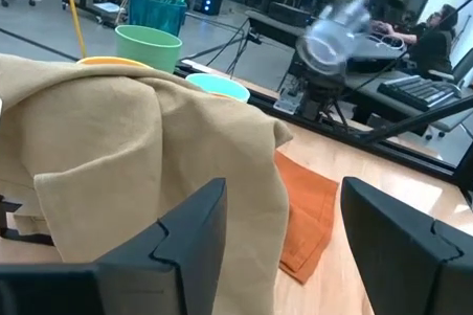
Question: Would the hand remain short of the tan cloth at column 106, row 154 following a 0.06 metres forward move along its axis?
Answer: yes

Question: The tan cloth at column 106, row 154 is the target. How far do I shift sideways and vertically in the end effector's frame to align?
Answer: It's 11 centimetres left and 3 centimetres down in the gripper's frame.

